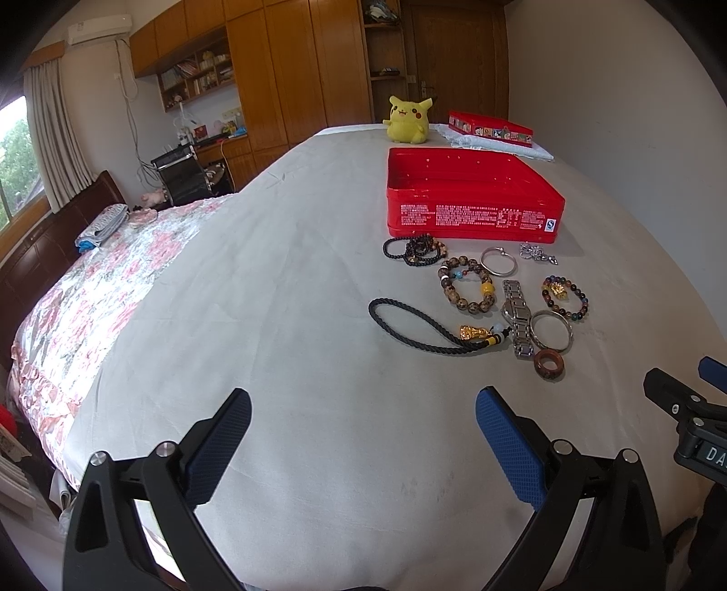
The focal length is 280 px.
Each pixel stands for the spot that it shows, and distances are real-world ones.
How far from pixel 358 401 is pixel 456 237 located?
0.823 feet

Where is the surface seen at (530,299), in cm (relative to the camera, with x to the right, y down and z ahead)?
(17.7, -1.1, 25.8)

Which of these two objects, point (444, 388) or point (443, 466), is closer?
point (443, 466)

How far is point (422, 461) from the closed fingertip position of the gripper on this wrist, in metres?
0.09

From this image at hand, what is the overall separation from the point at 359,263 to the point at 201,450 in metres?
0.28

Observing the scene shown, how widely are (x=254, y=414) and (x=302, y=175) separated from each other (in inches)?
21.98

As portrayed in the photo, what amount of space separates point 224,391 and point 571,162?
2023 mm

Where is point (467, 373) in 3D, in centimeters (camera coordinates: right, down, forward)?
(8.3, 5.1, 21.0)

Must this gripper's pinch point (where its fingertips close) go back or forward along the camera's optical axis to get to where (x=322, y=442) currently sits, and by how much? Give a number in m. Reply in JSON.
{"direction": "forward", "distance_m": 0.052}

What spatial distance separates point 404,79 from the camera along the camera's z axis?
1753mm

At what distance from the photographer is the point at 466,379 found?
0.675 ft

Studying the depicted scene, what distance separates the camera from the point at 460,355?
0.22m

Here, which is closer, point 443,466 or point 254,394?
point 443,466

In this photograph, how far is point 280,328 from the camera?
0.27 m

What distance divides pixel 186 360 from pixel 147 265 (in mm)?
1265

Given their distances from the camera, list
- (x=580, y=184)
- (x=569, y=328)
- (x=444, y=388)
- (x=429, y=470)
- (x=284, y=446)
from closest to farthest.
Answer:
(x=429, y=470) < (x=284, y=446) < (x=444, y=388) < (x=569, y=328) < (x=580, y=184)

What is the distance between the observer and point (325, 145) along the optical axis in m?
0.81

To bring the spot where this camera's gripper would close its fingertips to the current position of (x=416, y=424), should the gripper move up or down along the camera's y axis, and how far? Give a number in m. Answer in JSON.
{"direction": "down", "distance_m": 0.047}

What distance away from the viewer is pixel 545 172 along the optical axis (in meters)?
0.56

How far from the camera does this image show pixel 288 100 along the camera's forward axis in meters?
1.75

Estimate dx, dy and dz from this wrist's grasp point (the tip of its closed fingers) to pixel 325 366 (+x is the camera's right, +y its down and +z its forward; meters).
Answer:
(-0.032, 0.012, 0.099)

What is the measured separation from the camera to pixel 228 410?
0.288ft

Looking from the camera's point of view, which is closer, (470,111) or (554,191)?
(554,191)

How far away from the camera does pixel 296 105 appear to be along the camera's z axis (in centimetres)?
178.6

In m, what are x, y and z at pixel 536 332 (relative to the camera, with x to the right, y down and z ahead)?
(0.163, 0.021, 0.229)

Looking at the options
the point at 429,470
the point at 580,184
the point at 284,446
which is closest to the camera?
the point at 429,470

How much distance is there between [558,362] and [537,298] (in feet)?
0.28
